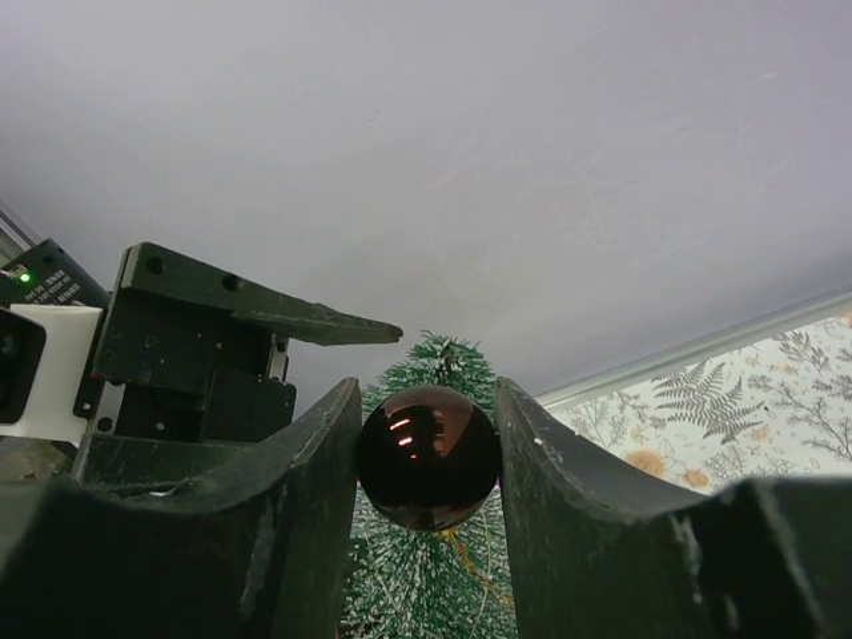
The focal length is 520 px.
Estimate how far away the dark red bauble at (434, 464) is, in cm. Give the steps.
Physical size ≈ 3.5 cm
Edges: (377, 407), (478, 508)
Size in pixels = √((478 − 377)² + (508 − 407)²) = 143 px
Distance = focal length × physical size ÷ size in pixels = 520 × 3.5 ÷ 143 = 12.7 cm
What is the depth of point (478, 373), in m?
0.19
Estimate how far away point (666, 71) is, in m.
0.53
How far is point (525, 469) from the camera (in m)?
0.08
